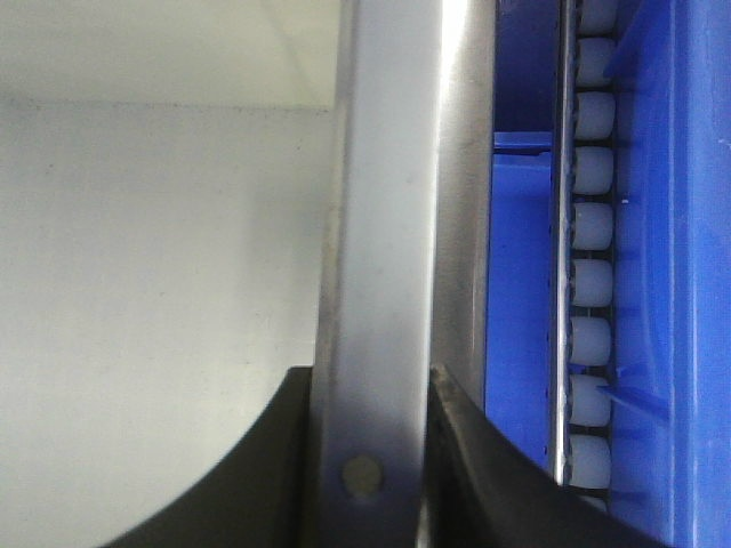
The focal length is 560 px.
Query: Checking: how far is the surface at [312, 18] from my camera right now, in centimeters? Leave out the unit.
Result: 19.8
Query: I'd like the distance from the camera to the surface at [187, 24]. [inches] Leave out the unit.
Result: 8.7
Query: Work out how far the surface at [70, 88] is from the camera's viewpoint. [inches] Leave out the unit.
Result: 11.9
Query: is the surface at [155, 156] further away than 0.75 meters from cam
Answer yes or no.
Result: No.
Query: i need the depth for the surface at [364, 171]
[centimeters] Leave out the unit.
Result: 9.1
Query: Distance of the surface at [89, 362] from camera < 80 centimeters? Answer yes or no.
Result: Yes.
